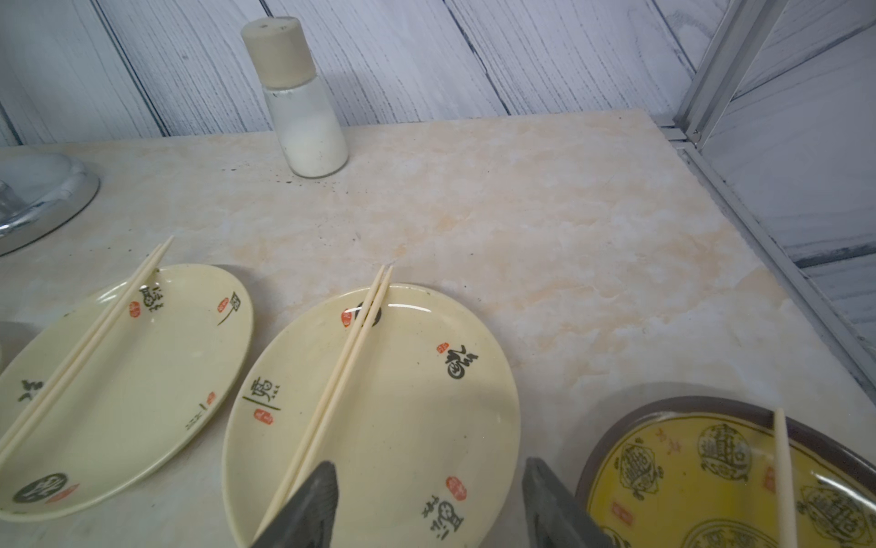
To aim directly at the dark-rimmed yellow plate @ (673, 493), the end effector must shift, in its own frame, down.
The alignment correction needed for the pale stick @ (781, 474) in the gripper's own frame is 15 cm to the right and 3 cm down.
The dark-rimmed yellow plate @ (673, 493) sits 12 cm from the gripper's fingertips.
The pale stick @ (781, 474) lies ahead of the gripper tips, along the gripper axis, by 2 cm.
